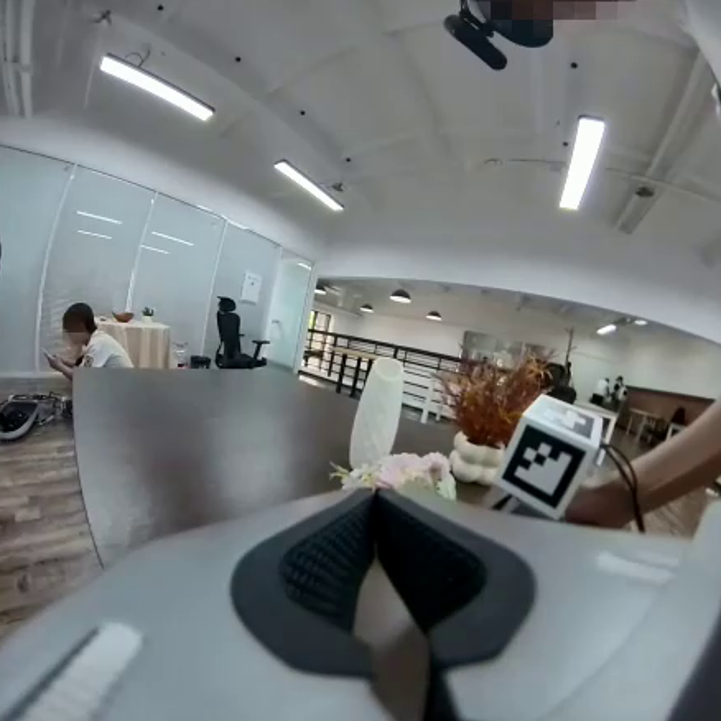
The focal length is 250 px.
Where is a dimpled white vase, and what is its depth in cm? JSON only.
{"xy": [379, 413], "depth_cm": 40.4}
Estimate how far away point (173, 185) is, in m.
2.233
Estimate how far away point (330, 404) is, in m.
0.806
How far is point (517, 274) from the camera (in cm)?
307.7
